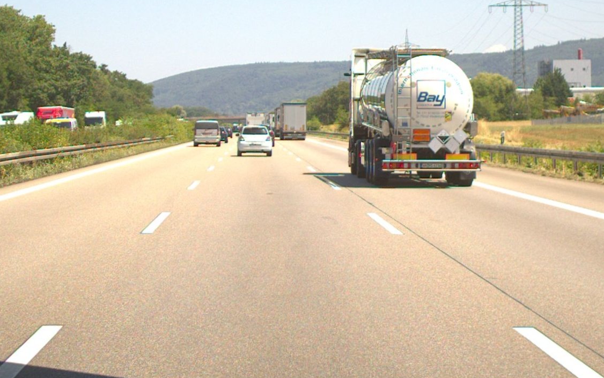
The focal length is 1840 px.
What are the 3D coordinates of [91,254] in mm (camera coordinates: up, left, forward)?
(-731, 2348, 20530)

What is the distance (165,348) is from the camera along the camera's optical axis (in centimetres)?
1238

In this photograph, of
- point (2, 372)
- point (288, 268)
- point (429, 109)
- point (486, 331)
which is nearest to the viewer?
point (2, 372)

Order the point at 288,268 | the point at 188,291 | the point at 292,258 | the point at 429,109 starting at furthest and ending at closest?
the point at 429,109 → the point at 292,258 → the point at 288,268 → the point at 188,291

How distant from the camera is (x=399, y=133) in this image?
49.0 m

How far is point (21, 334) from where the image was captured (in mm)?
13183

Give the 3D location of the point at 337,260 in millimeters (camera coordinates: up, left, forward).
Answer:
(-774, -386, 19981)

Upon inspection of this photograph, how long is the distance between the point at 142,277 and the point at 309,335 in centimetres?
503

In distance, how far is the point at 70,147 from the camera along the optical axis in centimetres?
6039

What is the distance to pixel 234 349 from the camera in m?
12.4

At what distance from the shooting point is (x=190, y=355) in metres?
12.0

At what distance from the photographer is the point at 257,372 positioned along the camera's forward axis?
11.2 metres

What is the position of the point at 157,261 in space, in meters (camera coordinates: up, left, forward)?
(-0.77, 1.56, 19.79)

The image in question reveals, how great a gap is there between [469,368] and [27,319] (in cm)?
411

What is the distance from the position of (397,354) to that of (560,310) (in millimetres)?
3320

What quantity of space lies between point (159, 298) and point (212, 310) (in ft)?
3.58

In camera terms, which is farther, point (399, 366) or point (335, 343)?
point (335, 343)

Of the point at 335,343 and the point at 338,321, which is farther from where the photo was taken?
the point at 338,321

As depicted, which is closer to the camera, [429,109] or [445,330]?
[445,330]

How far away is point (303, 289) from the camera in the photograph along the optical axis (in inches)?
665

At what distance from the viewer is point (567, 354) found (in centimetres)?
1224

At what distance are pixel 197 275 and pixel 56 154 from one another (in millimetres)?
38432

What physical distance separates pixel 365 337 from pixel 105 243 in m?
10.1
